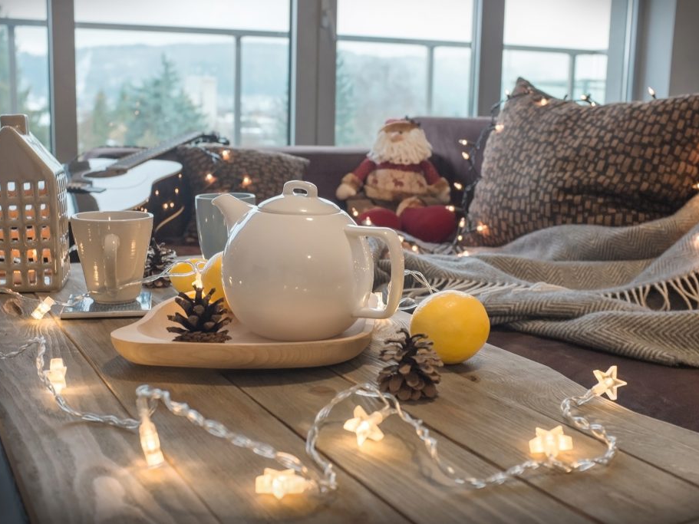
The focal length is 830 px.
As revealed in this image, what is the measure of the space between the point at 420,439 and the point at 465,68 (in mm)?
3121

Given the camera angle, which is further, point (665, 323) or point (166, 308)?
point (665, 323)

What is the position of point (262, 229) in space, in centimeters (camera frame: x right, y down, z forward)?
(-8, -3, 77)

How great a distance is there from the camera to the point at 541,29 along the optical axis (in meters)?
3.66

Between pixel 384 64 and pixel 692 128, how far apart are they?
184cm

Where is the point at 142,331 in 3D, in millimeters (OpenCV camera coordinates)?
(-206, 69, 824)

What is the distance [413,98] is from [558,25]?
787 mm

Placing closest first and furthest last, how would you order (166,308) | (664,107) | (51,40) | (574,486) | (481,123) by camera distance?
(574,486) → (166,308) → (664,107) → (481,123) → (51,40)

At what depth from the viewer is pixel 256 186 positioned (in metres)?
2.18

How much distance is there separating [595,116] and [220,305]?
54.1 inches

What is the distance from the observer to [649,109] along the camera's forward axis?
1853 mm

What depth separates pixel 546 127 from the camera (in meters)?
1.99

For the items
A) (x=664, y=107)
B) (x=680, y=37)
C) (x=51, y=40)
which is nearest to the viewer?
(x=664, y=107)

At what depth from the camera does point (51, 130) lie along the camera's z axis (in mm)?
2996

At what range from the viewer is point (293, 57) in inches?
127

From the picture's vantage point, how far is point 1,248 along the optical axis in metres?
1.11

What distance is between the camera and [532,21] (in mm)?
3626

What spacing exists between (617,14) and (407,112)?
114 cm

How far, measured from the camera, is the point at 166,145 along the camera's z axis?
2254mm

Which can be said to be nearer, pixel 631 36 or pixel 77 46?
pixel 77 46

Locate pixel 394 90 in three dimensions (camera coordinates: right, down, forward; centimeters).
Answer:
(19, -72, 347)

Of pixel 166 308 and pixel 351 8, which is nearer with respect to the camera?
pixel 166 308

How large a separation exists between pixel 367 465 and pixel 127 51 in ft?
9.23
